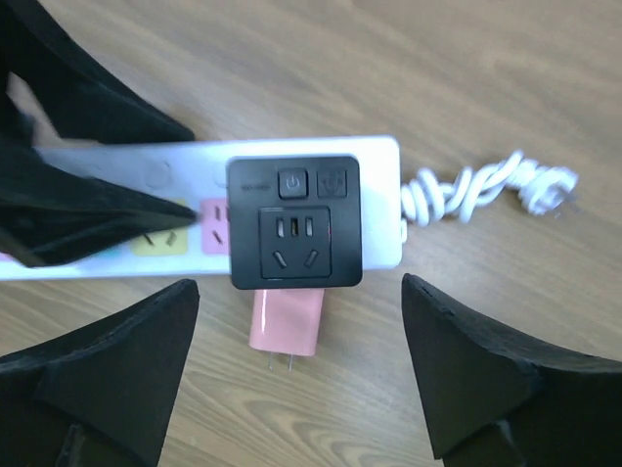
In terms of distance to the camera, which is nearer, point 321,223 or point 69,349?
point 69,349

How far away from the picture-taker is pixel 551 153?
0.260 meters

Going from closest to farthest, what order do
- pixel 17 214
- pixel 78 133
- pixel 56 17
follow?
pixel 17 214, pixel 78 133, pixel 56 17

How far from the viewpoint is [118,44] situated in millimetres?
258

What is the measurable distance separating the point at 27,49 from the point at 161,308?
141mm

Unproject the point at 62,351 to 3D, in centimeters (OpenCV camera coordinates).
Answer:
(-5.3, 2.5, 8.1)

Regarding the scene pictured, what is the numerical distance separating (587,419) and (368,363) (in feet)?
0.714

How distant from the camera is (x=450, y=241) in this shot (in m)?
0.261

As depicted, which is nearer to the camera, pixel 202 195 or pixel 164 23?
pixel 202 195

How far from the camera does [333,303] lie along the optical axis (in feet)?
0.854

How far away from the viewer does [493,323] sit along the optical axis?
0.096m

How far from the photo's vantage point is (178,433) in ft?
0.855

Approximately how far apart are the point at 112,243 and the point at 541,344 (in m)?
0.201

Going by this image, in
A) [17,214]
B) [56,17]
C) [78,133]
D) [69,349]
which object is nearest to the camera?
[69,349]

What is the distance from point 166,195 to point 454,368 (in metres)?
0.190

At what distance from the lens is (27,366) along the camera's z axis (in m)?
0.071

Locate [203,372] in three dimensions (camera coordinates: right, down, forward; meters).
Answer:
(-0.073, 0.094, 0.261)

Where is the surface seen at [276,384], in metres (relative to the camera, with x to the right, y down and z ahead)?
(-0.024, 0.102, 0.261)

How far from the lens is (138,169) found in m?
0.229

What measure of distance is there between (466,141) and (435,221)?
58mm

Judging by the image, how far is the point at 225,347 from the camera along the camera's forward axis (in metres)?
0.260

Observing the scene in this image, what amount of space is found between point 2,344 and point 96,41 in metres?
0.214
